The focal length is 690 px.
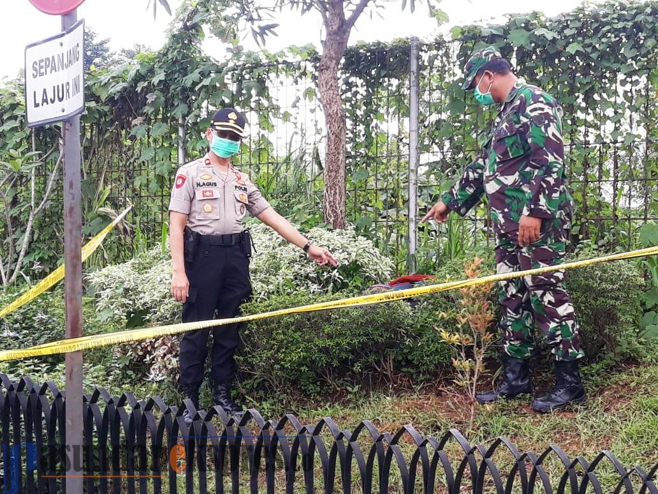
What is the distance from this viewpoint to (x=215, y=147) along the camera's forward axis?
401cm

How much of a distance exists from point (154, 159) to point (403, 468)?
6.00 meters

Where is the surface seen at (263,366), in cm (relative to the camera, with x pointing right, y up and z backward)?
(-39, -71, -411)

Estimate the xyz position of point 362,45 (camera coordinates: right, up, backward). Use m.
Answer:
(0.30, 1.83, -6.27)

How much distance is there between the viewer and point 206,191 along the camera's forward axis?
393cm

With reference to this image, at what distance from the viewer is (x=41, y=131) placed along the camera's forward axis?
812 cm

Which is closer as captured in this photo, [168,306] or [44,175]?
[168,306]

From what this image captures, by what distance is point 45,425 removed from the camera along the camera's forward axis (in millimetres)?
3043

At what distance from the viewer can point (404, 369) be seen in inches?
169

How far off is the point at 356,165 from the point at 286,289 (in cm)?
212

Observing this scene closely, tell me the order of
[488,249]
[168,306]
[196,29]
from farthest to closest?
[196,29], [488,249], [168,306]

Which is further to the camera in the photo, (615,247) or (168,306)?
(615,247)

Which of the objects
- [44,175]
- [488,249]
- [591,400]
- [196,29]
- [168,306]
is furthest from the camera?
[44,175]

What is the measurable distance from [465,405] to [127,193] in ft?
16.9

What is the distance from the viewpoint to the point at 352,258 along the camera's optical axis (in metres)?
5.02

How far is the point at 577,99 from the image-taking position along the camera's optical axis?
5578mm

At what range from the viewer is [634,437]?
3275mm

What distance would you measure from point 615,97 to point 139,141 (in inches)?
192

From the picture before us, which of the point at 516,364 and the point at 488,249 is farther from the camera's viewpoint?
the point at 488,249

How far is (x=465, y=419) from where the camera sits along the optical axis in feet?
12.0

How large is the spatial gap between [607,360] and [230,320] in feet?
8.29

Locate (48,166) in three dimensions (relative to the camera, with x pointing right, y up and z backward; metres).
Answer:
(-3.33, 0.95, -8.18)

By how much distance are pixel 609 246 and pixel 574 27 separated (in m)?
1.76
